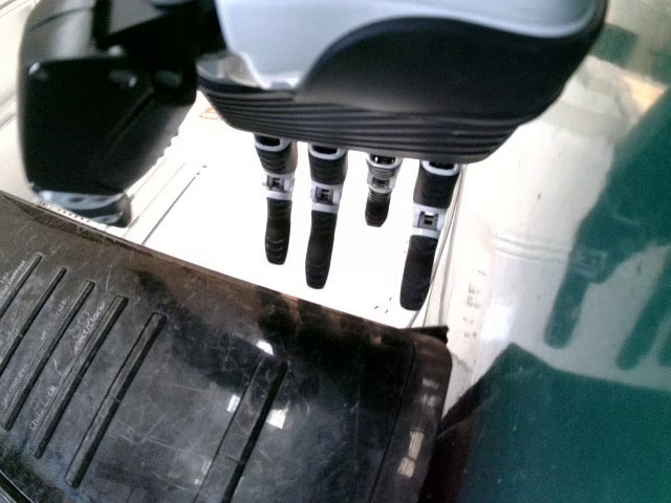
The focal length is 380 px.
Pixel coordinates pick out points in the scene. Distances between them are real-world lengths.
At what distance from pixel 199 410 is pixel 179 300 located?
4.0cm

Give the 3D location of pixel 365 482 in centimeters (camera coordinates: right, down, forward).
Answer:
(0.4, 6.7, 8.6)

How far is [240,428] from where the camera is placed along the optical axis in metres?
0.095

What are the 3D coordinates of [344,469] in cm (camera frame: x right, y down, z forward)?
(-0.1, 6.4, 8.8)

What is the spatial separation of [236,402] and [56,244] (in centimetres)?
10.8

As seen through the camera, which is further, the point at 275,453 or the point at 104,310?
the point at 104,310

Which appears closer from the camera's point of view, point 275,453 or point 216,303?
point 275,453

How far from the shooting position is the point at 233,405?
0.100 metres

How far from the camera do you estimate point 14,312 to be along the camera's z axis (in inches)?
4.40

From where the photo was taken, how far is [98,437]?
8.9 centimetres

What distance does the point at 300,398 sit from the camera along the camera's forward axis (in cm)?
10.2

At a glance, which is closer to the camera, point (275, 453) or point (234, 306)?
point (275, 453)

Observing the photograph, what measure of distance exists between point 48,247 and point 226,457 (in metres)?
0.118

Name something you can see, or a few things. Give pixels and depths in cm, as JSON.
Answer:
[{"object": "oven", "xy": [188, 355], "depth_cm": 10.9}]

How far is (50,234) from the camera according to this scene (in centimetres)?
13.8

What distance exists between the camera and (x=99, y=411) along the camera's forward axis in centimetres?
9.4

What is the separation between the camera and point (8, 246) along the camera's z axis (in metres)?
0.131

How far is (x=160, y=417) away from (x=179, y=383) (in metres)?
0.012
